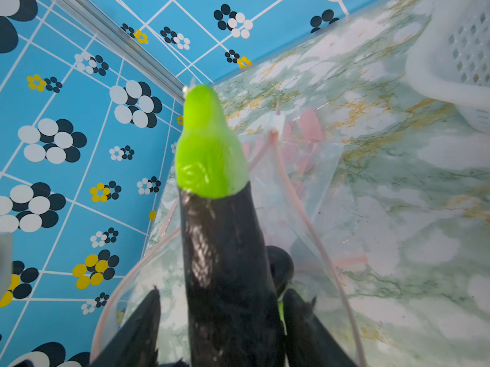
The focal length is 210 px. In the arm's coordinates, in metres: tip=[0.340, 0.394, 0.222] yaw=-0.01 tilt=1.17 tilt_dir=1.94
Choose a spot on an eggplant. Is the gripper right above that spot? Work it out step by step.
Eggplant: at (225, 258)
Going straight down, the gripper lands at: (216, 301)
Error right in the image ≈ 0.019 m
Error up in the image ≈ 0.011 m
Image right, in the arm's axes = (cos(yaw), sin(yaw)) = (cos(-0.01), sin(-0.01)) = (1.000, -0.010)
Image up, in the arm's axes = (-sin(yaw), cos(yaw)) = (0.010, 1.000)
Move = error right × image right + error up × image up = 0.019 × (1.000, -0.010) + 0.011 × (0.010, 1.000) = (0.019, 0.011) m
Goal = tip + move = (0.340, 0.394) + (0.019, 0.011) = (0.359, 0.405) m
Length of the move = √(0.019² + 0.011²) = 0.022 m
Lined up (within 0.02 m)? 0.022 ≥ 0.02, so no
